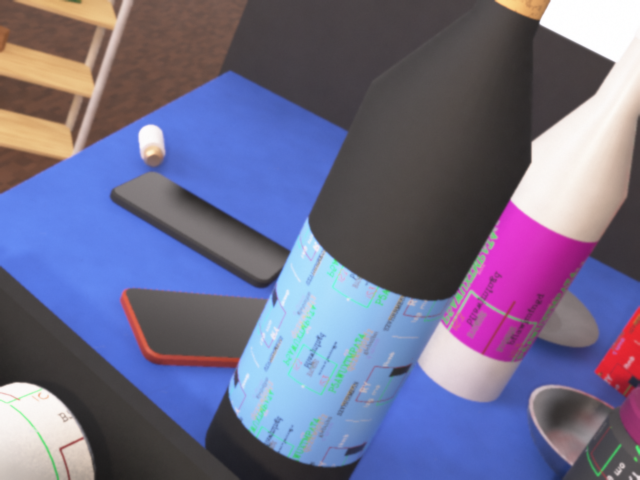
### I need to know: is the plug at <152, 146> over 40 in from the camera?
No.

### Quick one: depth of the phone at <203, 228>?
Around 29.7 in.

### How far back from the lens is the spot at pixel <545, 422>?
Around 28.1 in.

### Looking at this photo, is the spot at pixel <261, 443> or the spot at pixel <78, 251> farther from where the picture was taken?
The spot at pixel <78, 251>.

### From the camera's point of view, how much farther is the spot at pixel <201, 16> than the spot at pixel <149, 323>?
Around 110.0 in.

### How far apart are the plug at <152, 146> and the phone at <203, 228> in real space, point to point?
Around 4.3 in.

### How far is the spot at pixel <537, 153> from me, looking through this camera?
Around 25.7 in.

